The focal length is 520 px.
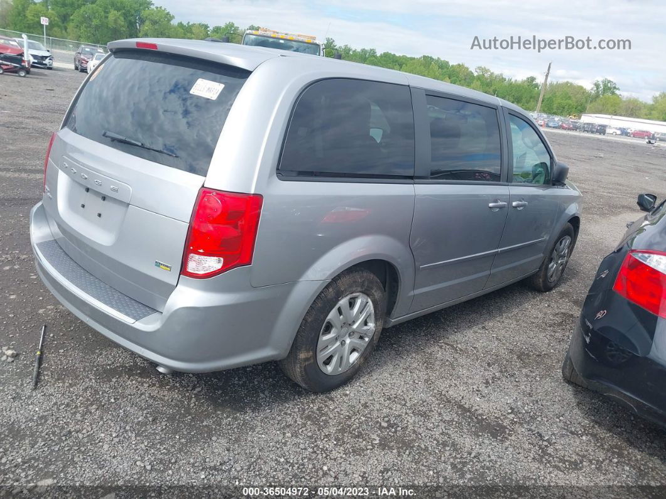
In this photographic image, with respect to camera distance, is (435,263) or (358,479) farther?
(435,263)

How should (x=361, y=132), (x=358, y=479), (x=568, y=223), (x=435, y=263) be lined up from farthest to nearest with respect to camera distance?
(x=568, y=223) → (x=435, y=263) → (x=361, y=132) → (x=358, y=479)

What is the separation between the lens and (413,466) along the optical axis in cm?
262

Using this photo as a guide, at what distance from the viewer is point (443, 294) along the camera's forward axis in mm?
3838

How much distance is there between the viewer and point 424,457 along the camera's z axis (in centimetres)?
269

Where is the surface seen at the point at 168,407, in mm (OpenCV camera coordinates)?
(-889, 854, 2836)

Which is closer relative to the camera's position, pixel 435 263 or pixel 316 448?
pixel 316 448

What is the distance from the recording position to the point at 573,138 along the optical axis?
44656 mm

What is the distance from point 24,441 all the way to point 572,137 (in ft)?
170

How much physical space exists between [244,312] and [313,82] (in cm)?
123

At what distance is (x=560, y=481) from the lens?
8.72 ft

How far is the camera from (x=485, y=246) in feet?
13.1

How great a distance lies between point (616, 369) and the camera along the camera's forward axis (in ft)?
9.09

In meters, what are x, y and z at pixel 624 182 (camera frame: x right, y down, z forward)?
(9.04, -2.06, 16.23)

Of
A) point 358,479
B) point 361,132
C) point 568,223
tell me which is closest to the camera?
point 358,479

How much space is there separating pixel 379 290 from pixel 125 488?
170cm

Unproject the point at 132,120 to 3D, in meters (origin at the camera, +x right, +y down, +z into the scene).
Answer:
(-1.04, -0.67, 2.72)

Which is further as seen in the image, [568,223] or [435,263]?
[568,223]

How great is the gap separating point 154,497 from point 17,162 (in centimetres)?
742

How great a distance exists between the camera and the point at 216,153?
239 centimetres

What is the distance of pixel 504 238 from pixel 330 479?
8.34 ft

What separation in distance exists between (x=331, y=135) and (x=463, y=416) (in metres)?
1.80

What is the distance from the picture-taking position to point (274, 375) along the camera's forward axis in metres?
3.26
